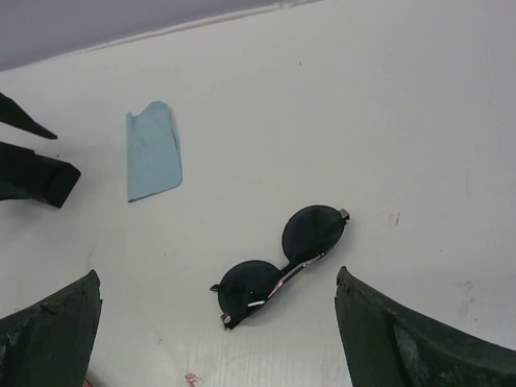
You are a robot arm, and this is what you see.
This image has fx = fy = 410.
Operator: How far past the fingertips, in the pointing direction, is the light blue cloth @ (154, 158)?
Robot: Estimated 302 millimeters.
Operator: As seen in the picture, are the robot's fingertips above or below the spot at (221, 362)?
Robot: The robot's fingertips appear above the spot at (221, 362) in the picture.
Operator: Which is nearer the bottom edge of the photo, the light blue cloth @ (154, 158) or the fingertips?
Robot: The fingertips are nearer the bottom of the photo than the light blue cloth @ (154, 158).
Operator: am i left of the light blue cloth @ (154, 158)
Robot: No
